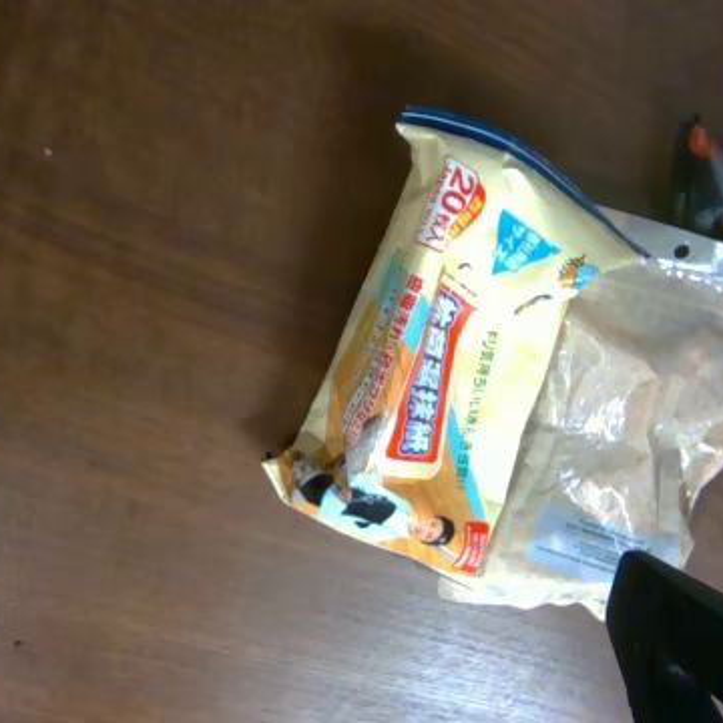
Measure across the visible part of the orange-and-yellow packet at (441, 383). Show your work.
Actual size ≈ 19.3 cm
Edge pixels: (378, 544), (533, 154)
Size in pixels = sqrt((533 - 378)^2 + (544 - 154)^2) = 420 px
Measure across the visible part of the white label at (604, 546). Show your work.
Actual size ≈ 3.0 cm
Edge pixels: (595, 580), (610, 528)
Size in pixels = sqrt((610 - 595)^2 + (580 - 528)^2) = 54 px
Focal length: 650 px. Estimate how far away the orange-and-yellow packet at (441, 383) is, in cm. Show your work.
Distance = focal length * actual size / size in pixels = 650 * 19.3 / 420 = 29.9 cm
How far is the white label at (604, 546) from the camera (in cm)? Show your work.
Distance = focal length * actual size / size in pixels = 650 * 3.0 / 54 = 36.1 cm
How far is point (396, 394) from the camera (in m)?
0.292
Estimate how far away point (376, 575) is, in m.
0.368
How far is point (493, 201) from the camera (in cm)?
28.7
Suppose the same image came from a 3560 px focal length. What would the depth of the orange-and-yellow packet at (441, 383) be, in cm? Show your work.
Distance = focal length * actual size / size in pixels = 3560 * 19.3 / 420 = 163.6 cm
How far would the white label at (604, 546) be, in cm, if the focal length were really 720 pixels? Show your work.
Distance = focal length * actual size / size in pixels = 720 * 3.0 / 54 = 40.0 cm
